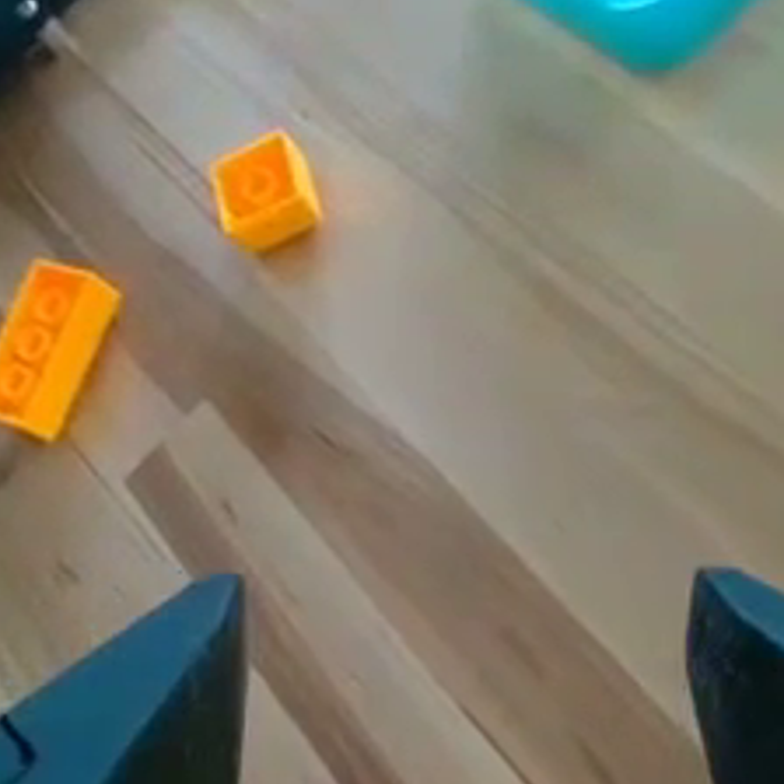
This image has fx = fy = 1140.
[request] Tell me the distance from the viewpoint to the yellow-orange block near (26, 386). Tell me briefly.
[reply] Estimated at 428 mm.
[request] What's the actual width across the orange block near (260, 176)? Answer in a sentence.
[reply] I'd say 37 mm.
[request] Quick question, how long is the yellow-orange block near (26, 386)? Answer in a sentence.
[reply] It's 66 mm long.
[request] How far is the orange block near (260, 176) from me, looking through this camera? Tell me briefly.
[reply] Looks like 419 mm.
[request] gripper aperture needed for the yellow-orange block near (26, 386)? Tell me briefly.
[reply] Best guess: 37 mm.
